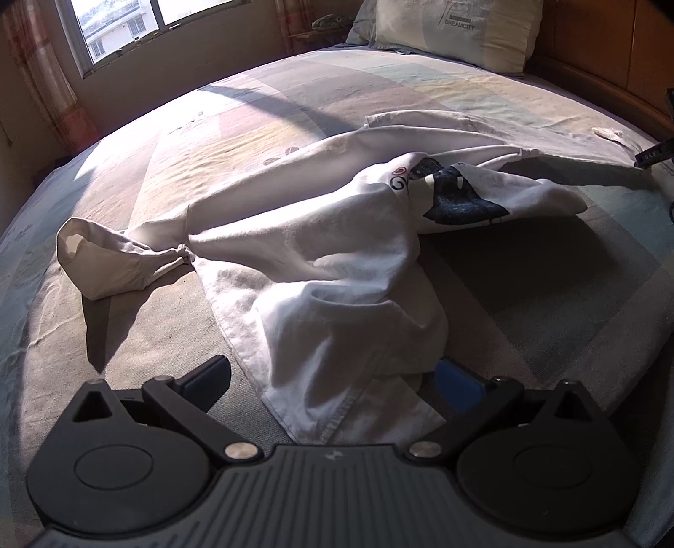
the depth at the crumpled white shirt at (319, 252)? Roughly is fine.
245 millimeters
I'm checking: the bed at (526, 304) further than 90 millimeters from the camera?
Yep
Give the depth of pixel (431, 226) relative to the camera. Roughly is fine.
235 millimeters
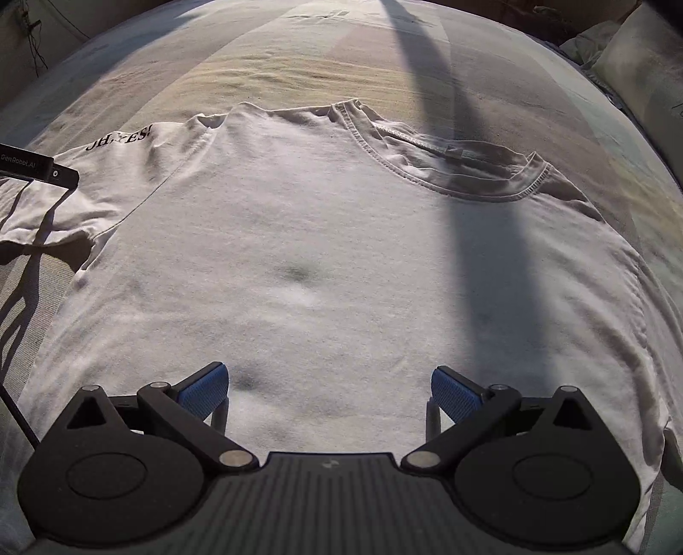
the depth at the white T-shirt at (307, 265)? Roughly is fine.
186 millimeters
I'm checking: pixel (418, 183) further than 90 millimeters from the camera?
Yep
Give the depth of pixel (306, 51) relative to the camera. Roughly is fine.
344 millimeters
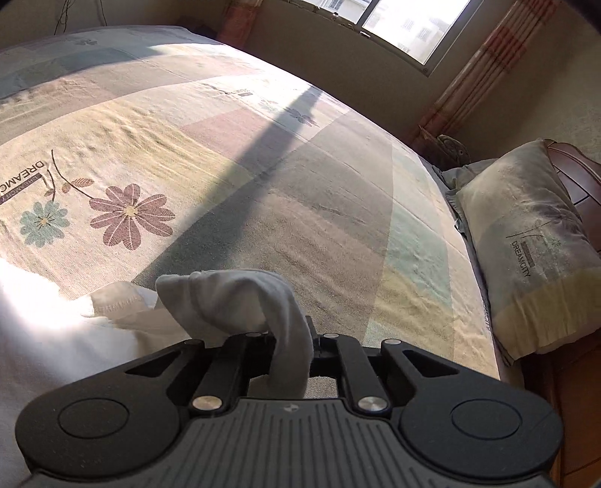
the depth at the bed at (300, 180)? Roughly is fine.
466 millimeters
I'm checking: pixel (139, 255) further than 600 millimeters from the camera?
Nope
Give the depth of pixel (125, 404) relative to the camera. Roughly is fine.
50 millimeters
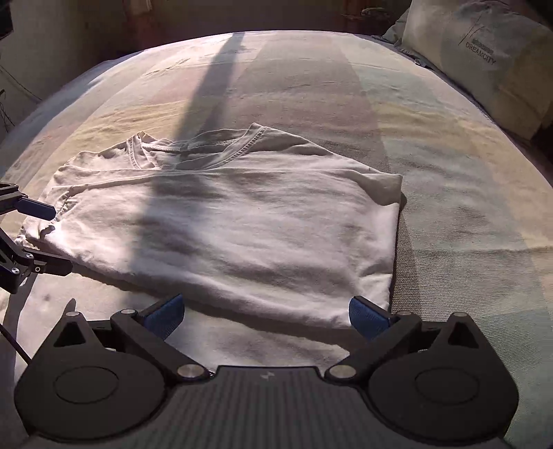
the depth at pixel (288, 187)? Roughly is fine.
226 millimeters
I'm checking: the bed at (449, 193) further than 100 millimeters from the camera?
Yep
Give the depth of pixel (477, 217) relative to the camera. Roughly is fine.
206 millimeters
